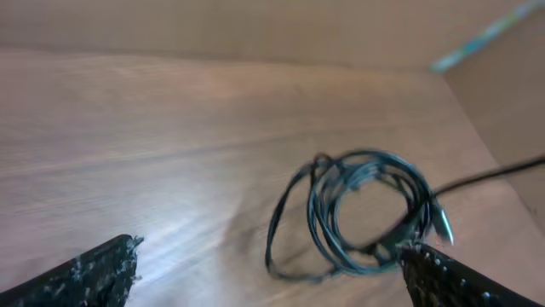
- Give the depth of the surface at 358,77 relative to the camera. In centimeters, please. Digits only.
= 65.3
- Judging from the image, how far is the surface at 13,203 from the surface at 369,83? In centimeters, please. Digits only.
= 66.5
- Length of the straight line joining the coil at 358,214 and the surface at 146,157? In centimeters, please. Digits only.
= 34.2
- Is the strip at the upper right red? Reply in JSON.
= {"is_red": false, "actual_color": "light blue"}
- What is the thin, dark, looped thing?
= A coiled cable
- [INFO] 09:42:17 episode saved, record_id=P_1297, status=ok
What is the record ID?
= P_1297
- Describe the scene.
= A looped dark cable lies on a brown, wood-like surface, with part of it stretching off to the right. Dark, speckled gripper fingers show at the bottom left and bottom right. The background is blurry, with brown surfaces and a strip of light blue at the upper right.
